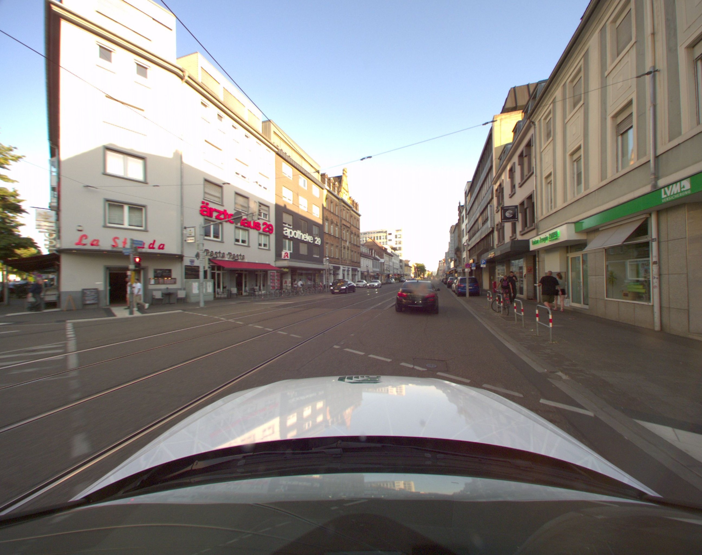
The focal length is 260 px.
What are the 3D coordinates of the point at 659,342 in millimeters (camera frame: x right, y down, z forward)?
(6974, 1503, 6045)

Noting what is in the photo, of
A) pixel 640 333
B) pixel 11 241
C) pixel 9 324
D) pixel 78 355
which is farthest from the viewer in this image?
pixel 11 241

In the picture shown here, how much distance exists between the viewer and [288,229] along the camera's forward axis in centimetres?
3156

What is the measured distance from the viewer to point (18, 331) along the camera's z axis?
874 cm

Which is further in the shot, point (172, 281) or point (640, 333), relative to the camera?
point (172, 281)

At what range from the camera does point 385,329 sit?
7876 millimetres

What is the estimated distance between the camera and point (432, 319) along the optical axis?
33.1 feet

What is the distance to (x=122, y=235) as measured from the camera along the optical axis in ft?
52.8

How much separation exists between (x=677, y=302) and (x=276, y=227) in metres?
29.2

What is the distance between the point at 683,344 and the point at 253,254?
2679 centimetres

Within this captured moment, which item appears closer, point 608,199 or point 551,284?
point 608,199

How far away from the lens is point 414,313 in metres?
11.6

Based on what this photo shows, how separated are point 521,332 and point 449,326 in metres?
2.03

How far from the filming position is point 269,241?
28504 mm

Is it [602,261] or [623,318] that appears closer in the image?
[623,318]

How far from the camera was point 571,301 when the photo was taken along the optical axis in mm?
11734

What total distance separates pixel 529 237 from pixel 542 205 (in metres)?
2.79

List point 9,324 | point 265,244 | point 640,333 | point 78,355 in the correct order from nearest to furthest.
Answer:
1. point 78,355
2. point 640,333
3. point 9,324
4. point 265,244

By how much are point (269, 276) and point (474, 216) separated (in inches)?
1322

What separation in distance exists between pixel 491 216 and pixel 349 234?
3067 centimetres

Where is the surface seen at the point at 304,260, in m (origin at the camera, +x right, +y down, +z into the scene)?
(-6.96, -2.04, 35.72)

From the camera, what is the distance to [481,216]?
118 feet

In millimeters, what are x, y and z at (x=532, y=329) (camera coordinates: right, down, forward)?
(5242, 1583, 7822)
